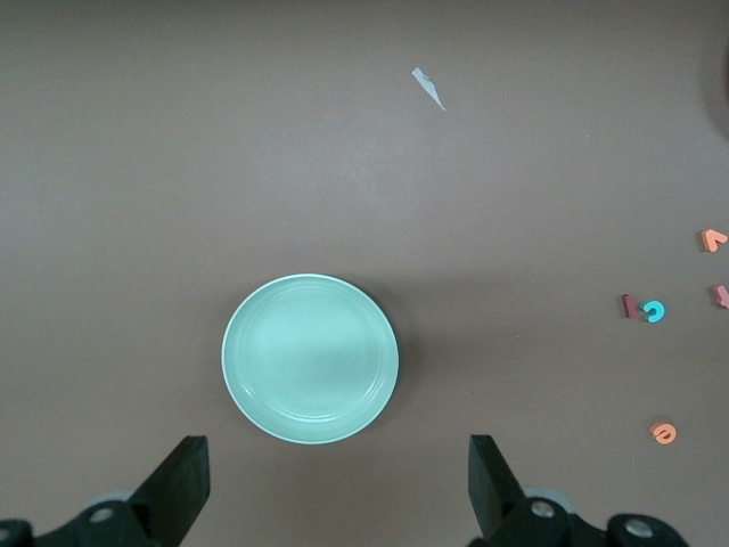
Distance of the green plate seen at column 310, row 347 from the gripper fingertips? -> 35.1 cm
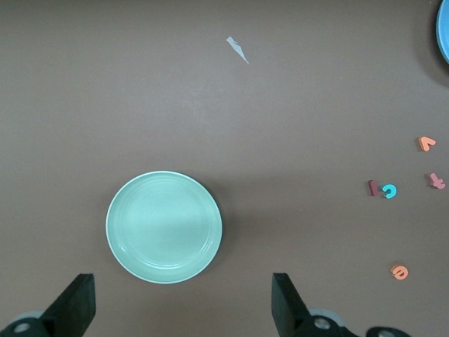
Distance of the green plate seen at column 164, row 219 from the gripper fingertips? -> 37.0 cm
